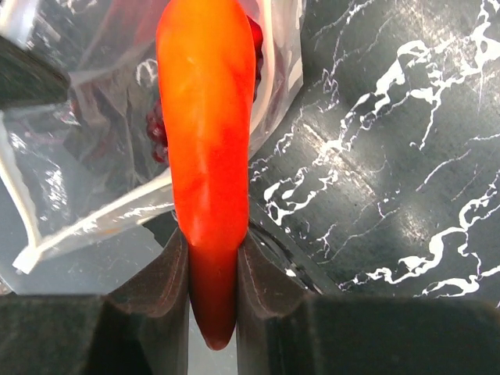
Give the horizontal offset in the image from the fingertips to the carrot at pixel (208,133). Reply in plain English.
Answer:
To line the gripper up with the carrot at pixel (208,133), it needs to move 0.002 m to the left.
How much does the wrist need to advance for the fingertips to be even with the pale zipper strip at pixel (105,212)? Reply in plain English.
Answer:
Measured along the approach axis, the fingertips are short of the pale zipper strip at pixel (105,212) by 0.036 m.
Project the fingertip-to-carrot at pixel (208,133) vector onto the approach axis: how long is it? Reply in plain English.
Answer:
The remaining forward travel before the fingers are even with the carrot at pixel (208,133) is 0.012 m.
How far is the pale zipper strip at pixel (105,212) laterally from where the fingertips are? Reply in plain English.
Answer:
The side offset from the fingertips to the pale zipper strip at pixel (105,212) works out to 0.063 m to the left.
